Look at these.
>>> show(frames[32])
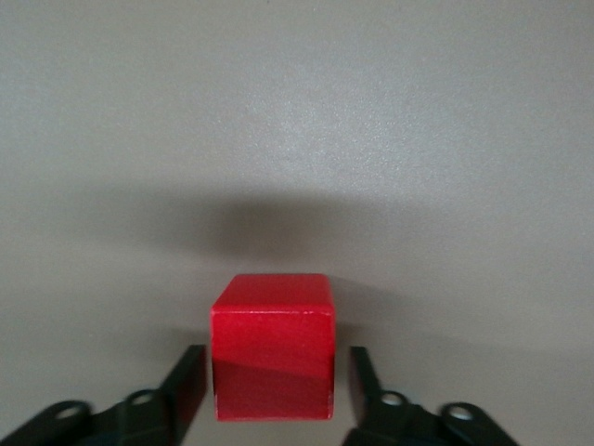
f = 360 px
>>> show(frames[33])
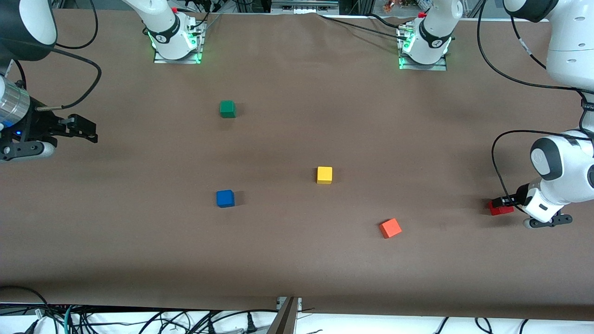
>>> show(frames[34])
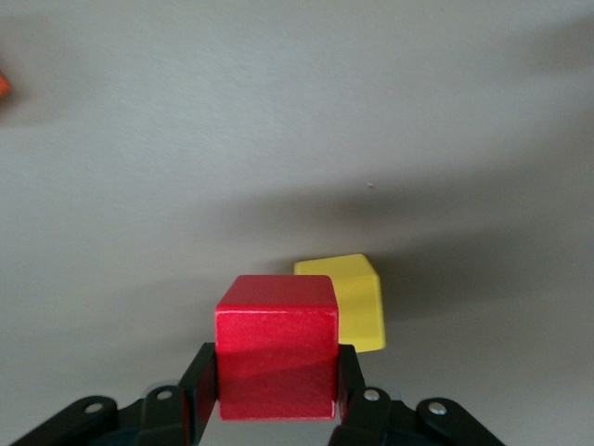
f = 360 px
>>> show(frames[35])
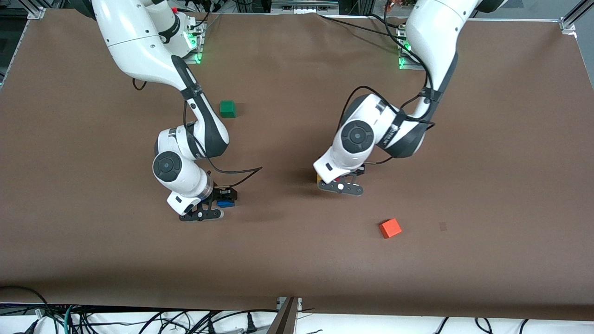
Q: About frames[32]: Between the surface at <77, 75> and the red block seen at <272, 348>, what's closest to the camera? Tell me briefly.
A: The red block seen at <272, 348>.
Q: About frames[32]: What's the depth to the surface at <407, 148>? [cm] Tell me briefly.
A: It's roughly 17.0 cm from the lens.
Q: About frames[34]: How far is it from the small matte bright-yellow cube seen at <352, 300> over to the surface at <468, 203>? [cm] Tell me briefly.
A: Roughly 11.0 cm in a straight line.
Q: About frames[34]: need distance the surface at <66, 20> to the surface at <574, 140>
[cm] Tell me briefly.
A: It comes to 33.3 cm.
